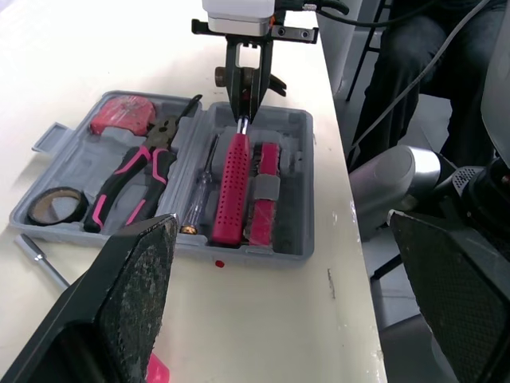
What's the grasp width for the tape roll in m?
Answer:
0.046 meters
Give me the range from the camera to the tool case. [m]
Answer:
0.302 meters
